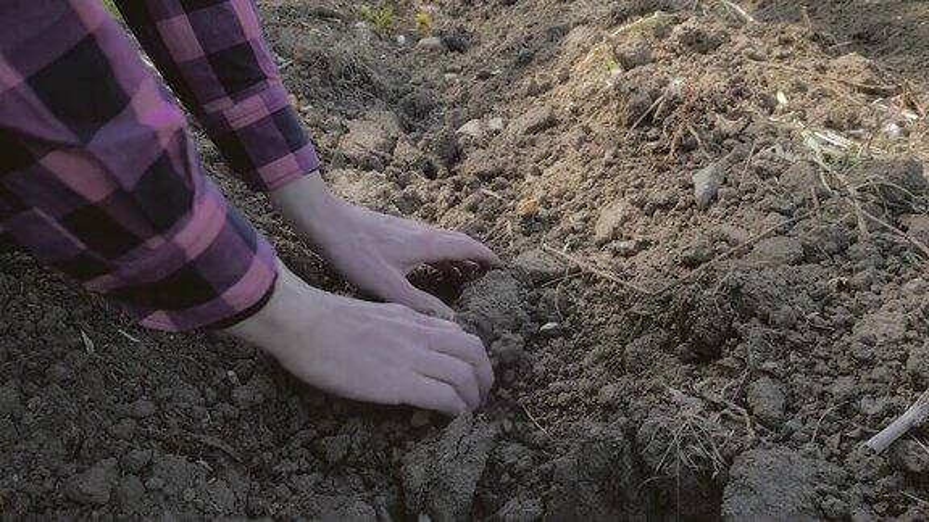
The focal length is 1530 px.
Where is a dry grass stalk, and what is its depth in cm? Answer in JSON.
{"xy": [595, 269], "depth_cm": 94.2}
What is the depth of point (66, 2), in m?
0.684
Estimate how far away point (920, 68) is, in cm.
115.6
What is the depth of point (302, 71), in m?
1.216
